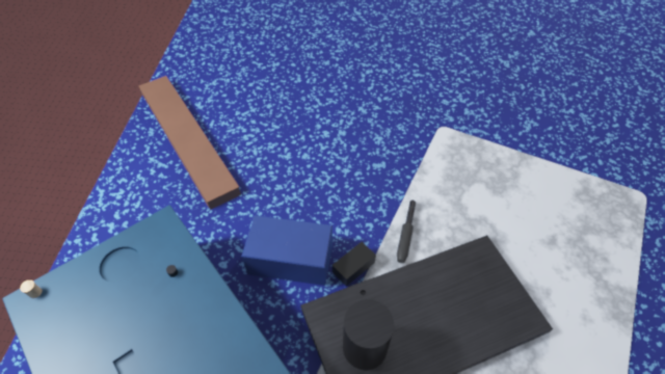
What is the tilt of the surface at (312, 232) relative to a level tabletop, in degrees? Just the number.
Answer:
0
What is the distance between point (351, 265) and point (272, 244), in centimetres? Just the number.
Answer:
7.0
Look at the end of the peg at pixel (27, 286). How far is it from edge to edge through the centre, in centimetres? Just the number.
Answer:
0.9
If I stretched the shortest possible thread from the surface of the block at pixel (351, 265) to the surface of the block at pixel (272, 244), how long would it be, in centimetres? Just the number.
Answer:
0.4
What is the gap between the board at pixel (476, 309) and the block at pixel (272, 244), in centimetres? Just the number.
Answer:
1.2
